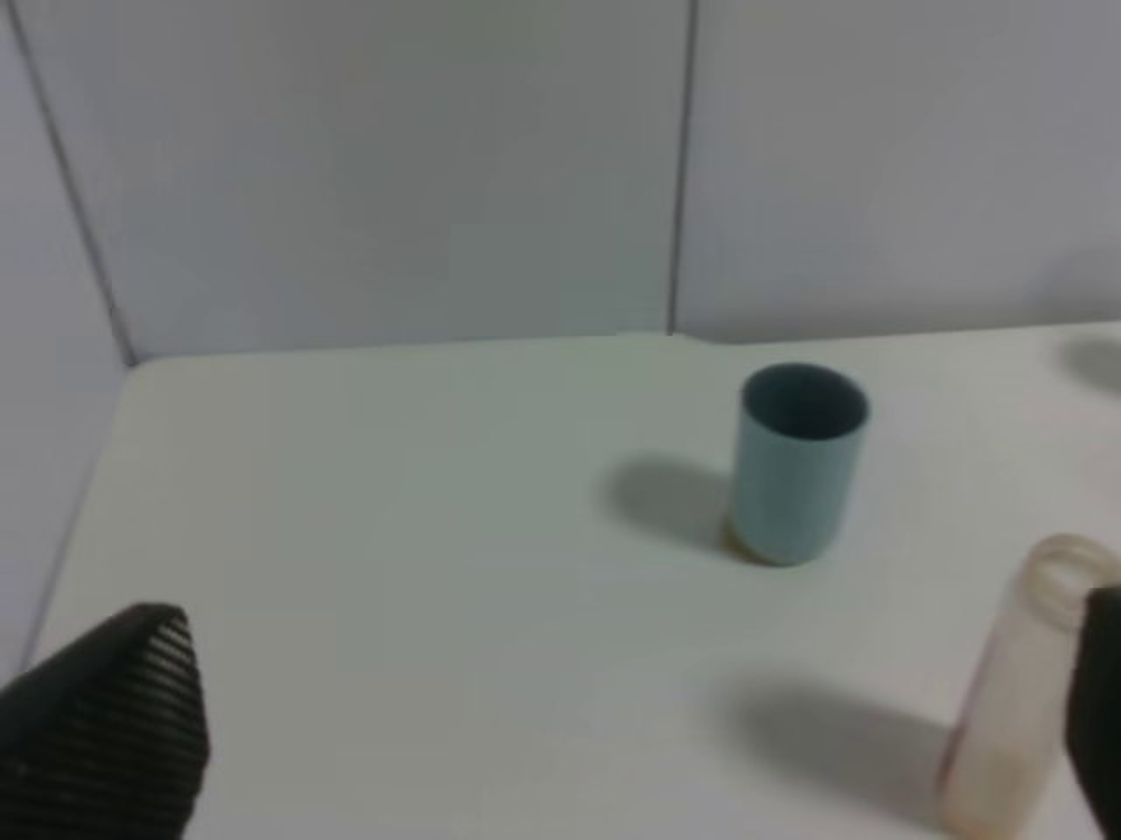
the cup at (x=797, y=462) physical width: 60 mm
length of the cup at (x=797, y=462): 111 mm
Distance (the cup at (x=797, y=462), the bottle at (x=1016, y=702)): 158 mm
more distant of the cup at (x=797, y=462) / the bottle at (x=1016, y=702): The cup
